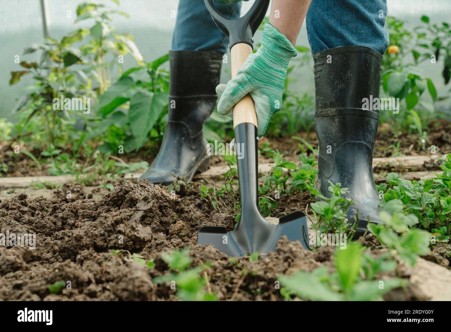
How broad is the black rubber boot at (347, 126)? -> 11.7 centimetres.
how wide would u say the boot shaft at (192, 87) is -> 11.0 centimetres.
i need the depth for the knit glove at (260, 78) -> 99.6 centimetres.
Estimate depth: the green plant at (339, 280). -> 64.6 centimetres.
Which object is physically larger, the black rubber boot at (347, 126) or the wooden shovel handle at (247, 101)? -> The black rubber boot.
